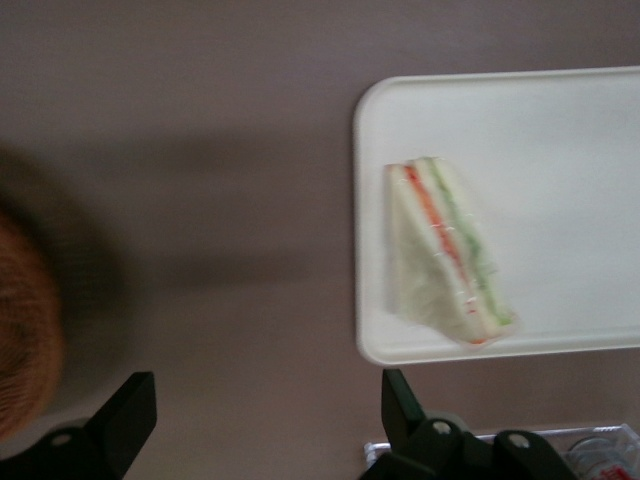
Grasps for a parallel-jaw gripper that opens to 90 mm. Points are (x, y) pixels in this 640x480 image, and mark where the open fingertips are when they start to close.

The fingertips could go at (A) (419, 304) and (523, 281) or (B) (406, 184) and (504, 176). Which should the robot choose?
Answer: A

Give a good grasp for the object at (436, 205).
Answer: [[425, 330], [517, 316]]

